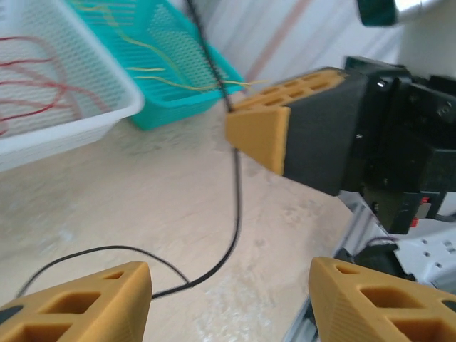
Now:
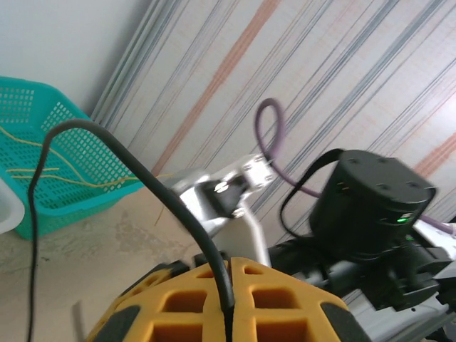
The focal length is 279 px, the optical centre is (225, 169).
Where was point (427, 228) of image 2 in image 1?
out of view
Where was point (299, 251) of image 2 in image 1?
moved
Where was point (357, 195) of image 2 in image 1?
moved
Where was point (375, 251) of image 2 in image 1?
moved
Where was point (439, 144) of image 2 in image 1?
out of view
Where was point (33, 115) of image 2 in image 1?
[138, 18]
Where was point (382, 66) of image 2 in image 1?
out of view
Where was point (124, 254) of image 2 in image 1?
[219, 153]
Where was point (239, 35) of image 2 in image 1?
out of view
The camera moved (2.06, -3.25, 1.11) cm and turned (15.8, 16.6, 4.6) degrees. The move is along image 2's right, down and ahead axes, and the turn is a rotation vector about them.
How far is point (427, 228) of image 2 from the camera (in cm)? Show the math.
In image 1: out of view, so can't triangulate
Depth ≈ 30.0 cm
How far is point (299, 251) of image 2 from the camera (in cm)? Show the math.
In image 1: it moved, so can't triangulate
Depth ≈ 20.4 cm
